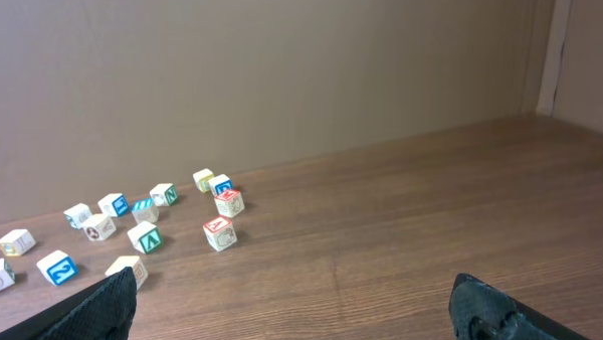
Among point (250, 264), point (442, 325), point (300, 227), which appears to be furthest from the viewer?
point (300, 227)

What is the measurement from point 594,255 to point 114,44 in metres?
0.68

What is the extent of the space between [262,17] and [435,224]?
1.336ft

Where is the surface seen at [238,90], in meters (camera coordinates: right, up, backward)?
(-0.111, 0.141, -0.573)

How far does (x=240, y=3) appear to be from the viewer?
0.51m

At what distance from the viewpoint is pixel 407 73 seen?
597 millimetres

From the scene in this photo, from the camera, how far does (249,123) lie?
60.1cm

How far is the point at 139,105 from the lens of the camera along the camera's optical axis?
1.842 feet

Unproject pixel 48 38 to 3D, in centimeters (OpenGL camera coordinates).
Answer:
(-39.9, 20.7, -49.9)

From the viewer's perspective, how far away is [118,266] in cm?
38.2

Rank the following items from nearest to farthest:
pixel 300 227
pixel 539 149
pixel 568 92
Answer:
pixel 300 227 → pixel 539 149 → pixel 568 92

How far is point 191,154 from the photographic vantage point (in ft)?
2.02

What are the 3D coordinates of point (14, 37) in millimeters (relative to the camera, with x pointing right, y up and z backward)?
(-447, 206, -492)

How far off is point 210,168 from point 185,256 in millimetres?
235

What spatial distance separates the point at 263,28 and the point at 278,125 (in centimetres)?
16.9

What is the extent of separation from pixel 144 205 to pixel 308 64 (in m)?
0.36

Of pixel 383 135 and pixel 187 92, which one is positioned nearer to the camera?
pixel 187 92

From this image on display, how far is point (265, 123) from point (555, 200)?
17.56 inches

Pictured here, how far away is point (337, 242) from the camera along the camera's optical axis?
403mm

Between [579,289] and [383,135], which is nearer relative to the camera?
[579,289]

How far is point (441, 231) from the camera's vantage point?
389 millimetres

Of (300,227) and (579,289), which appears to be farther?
(300,227)

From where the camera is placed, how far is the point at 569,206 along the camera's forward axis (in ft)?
1.28
